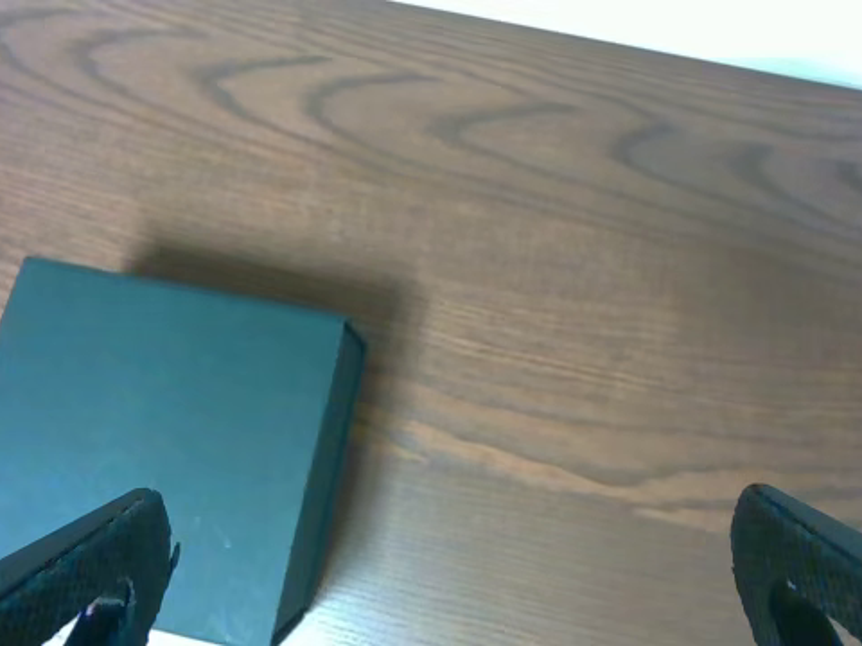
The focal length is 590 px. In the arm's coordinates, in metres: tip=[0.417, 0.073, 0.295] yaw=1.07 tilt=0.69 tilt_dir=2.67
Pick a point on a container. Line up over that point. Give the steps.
Container: pixel (142, 440)
Spot straight below the gripper: (456, 492)
Error right in the image ≈ -0.170 m
Error up in the image ≈ 0.028 m
Image right, in the arm's axes = (cos(yaw), sin(yaw)) = (cos(1.07), sin(1.07)) = (0.480, 0.877)
Image up, in the arm's axes = (-sin(yaw), cos(yaw)) = (-0.877, 0.480)
Move = error right × image right + error up × image up = -0.170 × (0.480, 0.877) + 0.028 × (-0.877, 0.480) = (-0.106, -0.136) m
Target = tip + move = (0.417, 0.073) + (-0.106, -0.136) = (0.311, -0.063) m
Length of the move = √((-0.106)² + (-0.136)²) = 0.172 m
Lined up to begin with (within 0.02 m)? 0.172 ≥ 0.02, so no
